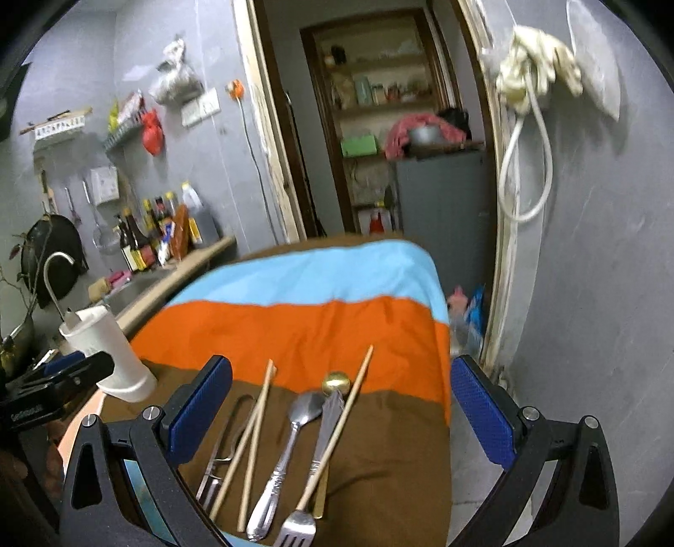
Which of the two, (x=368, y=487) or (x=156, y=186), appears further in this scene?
(x=156, y=186)

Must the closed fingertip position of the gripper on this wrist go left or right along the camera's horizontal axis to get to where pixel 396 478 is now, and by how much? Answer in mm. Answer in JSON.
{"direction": "right", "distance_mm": 42}

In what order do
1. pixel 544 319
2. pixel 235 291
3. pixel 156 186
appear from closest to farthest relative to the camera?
pixel 235 291 < pixel 544 319 < pixel 156 186

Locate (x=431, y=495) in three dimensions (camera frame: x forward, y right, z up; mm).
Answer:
(138, 71, -162)

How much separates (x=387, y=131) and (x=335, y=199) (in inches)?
27.28

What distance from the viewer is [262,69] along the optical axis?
0.590 m

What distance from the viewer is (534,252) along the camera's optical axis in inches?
26.06

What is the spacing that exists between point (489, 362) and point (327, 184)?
165.3 centimetres

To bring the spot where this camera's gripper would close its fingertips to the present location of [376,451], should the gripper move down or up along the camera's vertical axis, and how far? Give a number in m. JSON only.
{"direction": "down", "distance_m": 0.099}

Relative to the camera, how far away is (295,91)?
157.0 centimetres

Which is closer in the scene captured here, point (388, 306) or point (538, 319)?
point (388, 306)

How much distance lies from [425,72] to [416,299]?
2.005m

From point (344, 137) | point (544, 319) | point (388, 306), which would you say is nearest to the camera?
point (388, 306)

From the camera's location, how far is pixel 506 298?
30.98 inches

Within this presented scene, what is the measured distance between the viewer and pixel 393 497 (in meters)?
0.138

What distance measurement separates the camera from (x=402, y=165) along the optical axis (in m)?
0.971

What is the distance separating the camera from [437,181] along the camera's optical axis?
38.55 inches

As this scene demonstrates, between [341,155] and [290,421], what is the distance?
191.3cm

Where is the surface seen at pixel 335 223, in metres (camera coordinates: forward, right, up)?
(2.084, -0.027, 0.494)

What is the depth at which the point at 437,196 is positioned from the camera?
1.011 m

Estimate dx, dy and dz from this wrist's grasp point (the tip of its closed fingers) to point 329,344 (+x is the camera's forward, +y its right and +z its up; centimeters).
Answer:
(17.5, -1.3, -3.6)

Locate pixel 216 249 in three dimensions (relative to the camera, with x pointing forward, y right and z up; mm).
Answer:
(794, -409, 113)

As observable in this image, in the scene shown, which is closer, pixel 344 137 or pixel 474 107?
pixel 474 107

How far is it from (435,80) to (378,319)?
191.3 centimetres

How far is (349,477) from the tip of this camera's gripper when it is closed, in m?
0.114

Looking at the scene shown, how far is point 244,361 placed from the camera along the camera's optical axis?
298mm

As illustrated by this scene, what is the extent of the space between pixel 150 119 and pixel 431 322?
3.711 feet
